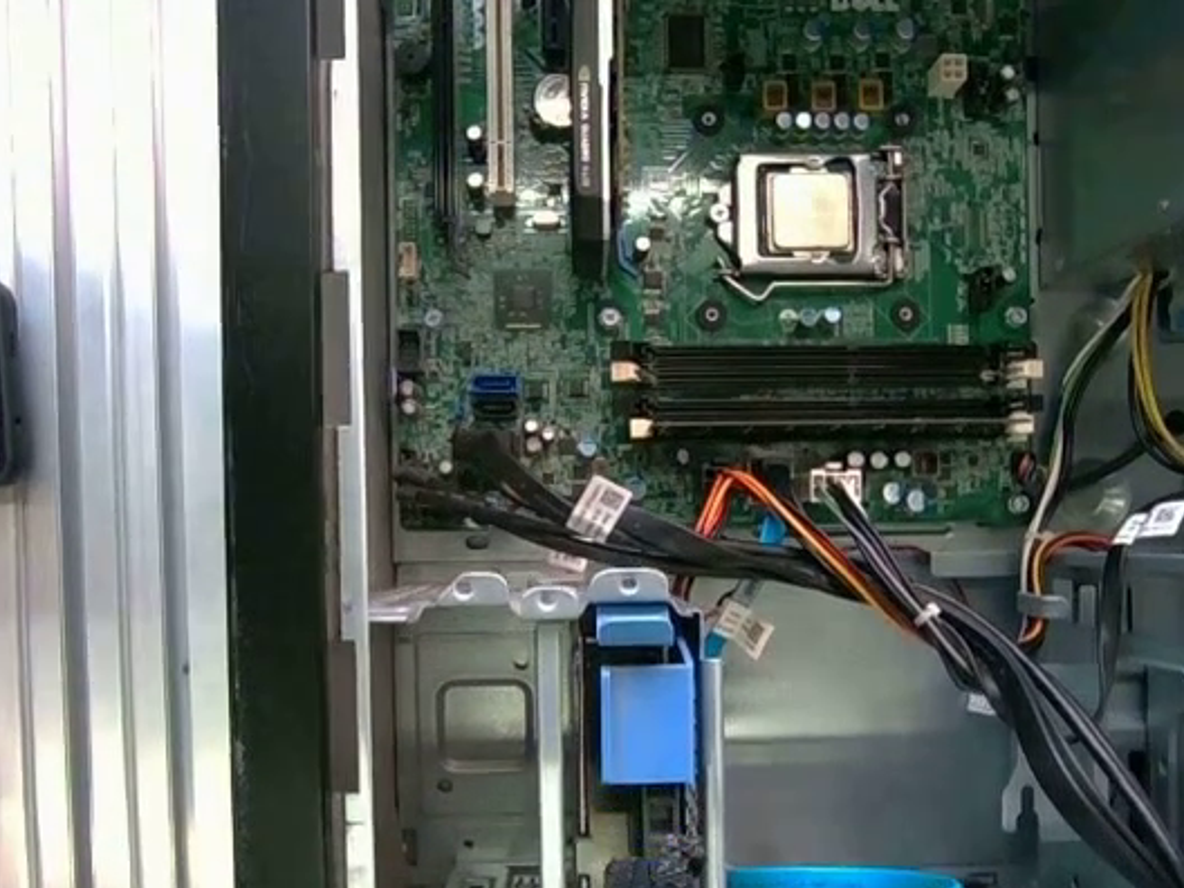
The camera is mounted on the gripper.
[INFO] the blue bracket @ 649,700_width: 0.021 metres.
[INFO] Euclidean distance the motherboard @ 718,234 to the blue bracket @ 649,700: 0.208 metres.
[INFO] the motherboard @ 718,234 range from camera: 0.334 metres.
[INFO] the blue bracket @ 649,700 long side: 0.040 metres.
